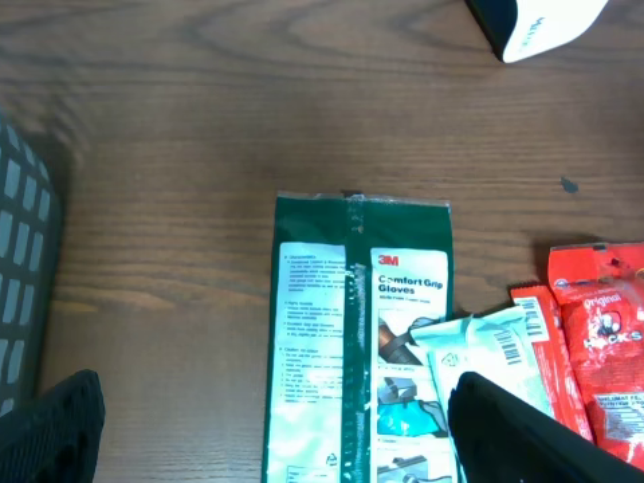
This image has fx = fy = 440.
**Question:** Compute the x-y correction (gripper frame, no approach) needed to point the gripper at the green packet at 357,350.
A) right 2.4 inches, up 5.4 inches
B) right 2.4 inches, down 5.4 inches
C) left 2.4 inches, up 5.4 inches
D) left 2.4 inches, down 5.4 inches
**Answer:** B

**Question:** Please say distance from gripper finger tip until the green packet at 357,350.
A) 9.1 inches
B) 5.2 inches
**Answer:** A

